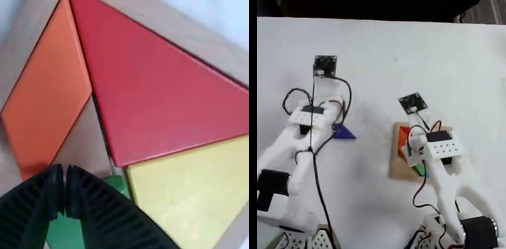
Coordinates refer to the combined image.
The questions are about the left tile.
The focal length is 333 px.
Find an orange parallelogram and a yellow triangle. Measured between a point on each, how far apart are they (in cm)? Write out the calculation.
Orange parallelogram: pixel (45, 95), depth ≈ 11.8 cm
Yellow triangle: pixel (204, 187), depth ≈ 12.6 cm
Difference in the image plane ≈ 6.8 cm
Depth difference = 12.6 − 11.8 = 0.8 cm
Distance = √(difference in the image plane² + depth difference²) = √(6.8² + 0.8²) = 6.8 cm
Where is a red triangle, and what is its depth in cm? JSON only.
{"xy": [160, 98], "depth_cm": 11.8}
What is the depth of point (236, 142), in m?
0.121
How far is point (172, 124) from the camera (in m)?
0.120
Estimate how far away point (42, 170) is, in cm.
12.7
